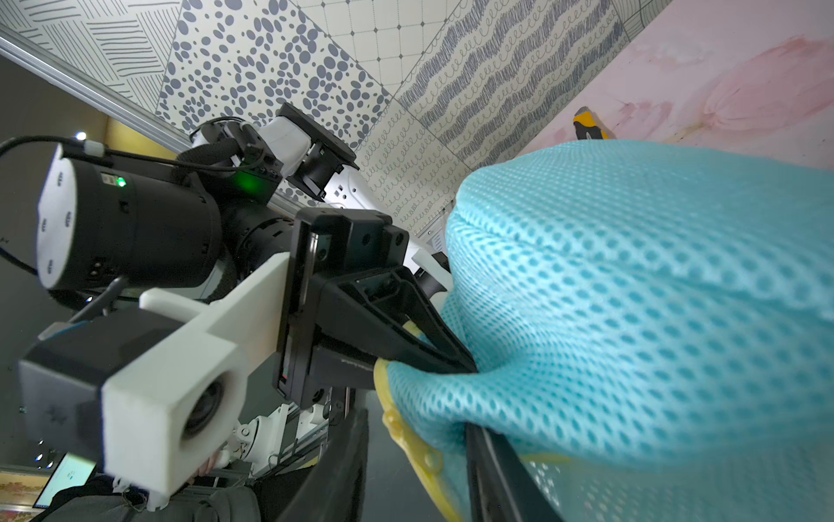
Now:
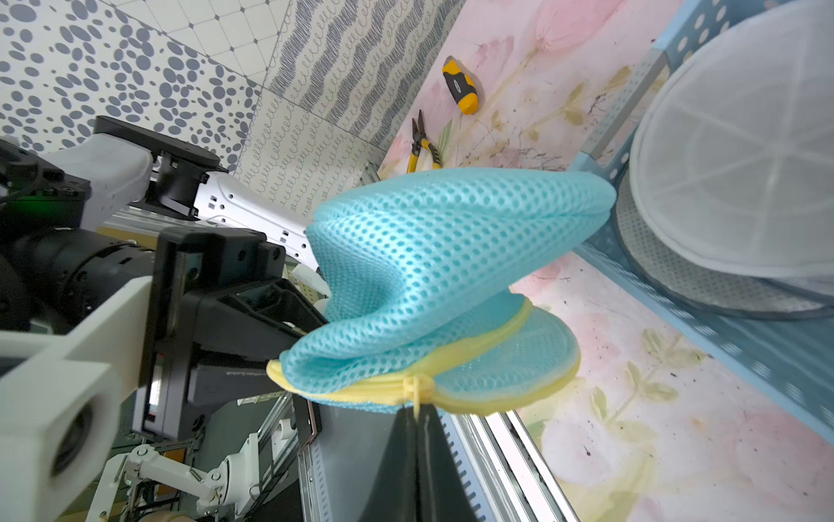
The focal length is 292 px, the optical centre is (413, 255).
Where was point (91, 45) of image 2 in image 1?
[272, 35]
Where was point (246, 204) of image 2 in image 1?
[362, 199]
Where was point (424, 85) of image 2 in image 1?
[546, 129]
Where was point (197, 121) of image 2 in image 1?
[329, 115]
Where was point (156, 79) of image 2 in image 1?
[310, 72]
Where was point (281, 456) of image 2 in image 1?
[306, 439]
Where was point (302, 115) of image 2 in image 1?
[419, 130]
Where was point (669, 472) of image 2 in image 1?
out of view
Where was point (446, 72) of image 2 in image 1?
[578, 122]
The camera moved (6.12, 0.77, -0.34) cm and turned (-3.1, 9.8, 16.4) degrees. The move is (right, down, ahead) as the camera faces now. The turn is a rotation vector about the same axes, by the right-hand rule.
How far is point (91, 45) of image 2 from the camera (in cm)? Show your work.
Same point in image 1: (272, 35)
Lens distortion: small, but non-square pixels can throw off triangulation
Depth ≈ 42.8 cm
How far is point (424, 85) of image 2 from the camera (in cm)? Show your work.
Same point in image 1: (546, 129)
Lens distortion: small, but non-square pixels can throw off triangulation
Depth ≈ 59.4 cm
